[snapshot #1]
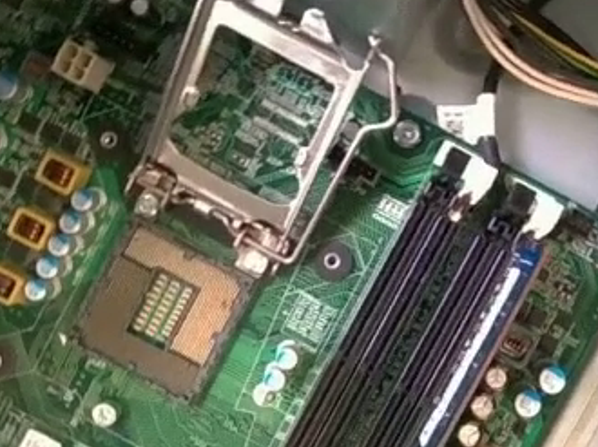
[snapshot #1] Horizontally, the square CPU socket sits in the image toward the left.
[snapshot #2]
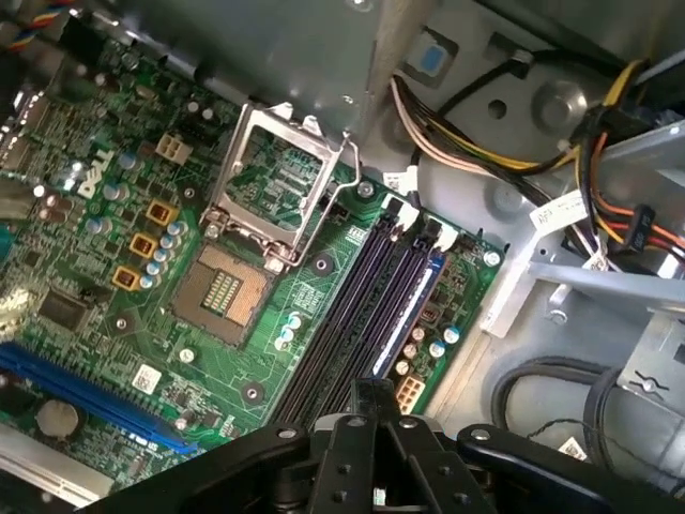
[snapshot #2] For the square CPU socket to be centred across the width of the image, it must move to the right.
